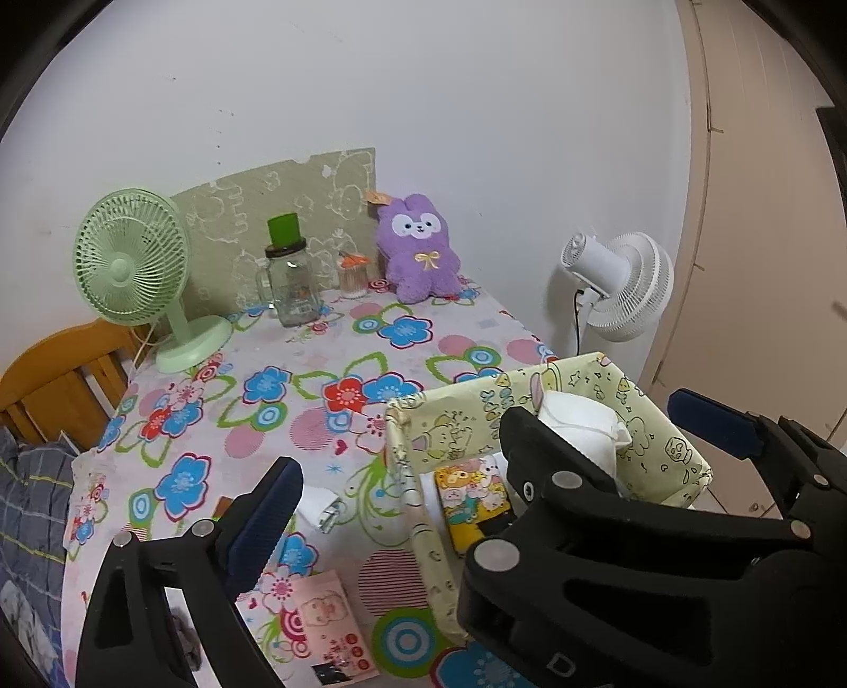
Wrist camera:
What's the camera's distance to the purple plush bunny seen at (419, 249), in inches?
I'd estimate 21.3 in.

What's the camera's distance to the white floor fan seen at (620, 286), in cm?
The camera is 64.7 cm from the white floor fan seen at (620, 286).

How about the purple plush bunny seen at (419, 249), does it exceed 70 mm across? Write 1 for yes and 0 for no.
1

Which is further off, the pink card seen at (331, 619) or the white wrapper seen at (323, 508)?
The white wrapper is farther.

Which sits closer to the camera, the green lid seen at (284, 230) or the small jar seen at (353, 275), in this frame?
Pretty sure it's the green lid.

